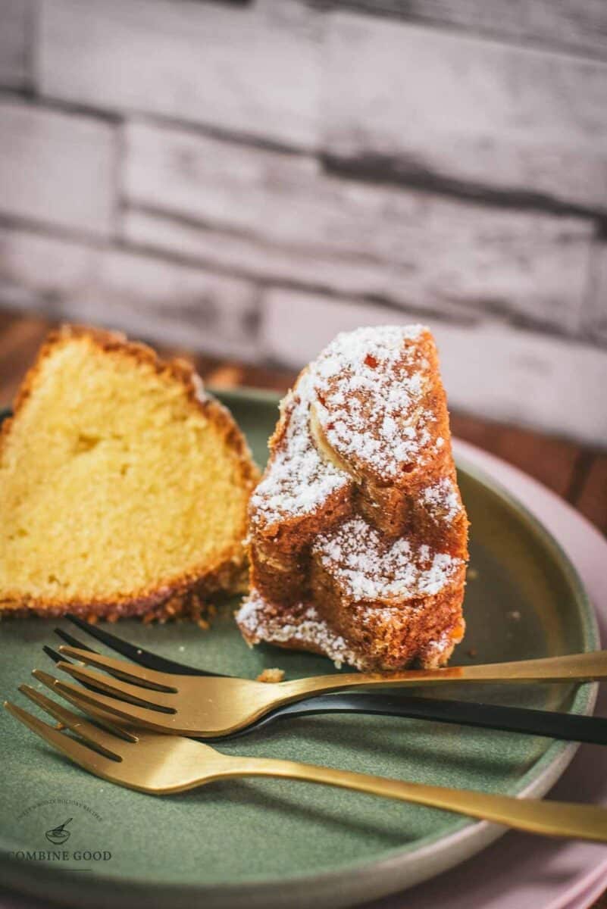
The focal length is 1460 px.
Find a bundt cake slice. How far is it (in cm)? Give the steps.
Pixel: (360, 510)
Endpoints: (351, 663), (373, 328)
Apparent size = sqrt((373 - 351)^2 + (663 - 328)^2) = 336 px
True size: about 9.0 cm
Depth = focal length * true size / apparent size = 1460 * 9.0 / 336 = 39.1 cm
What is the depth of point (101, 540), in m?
0.433
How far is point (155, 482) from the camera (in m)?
0.452
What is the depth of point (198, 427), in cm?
46.8
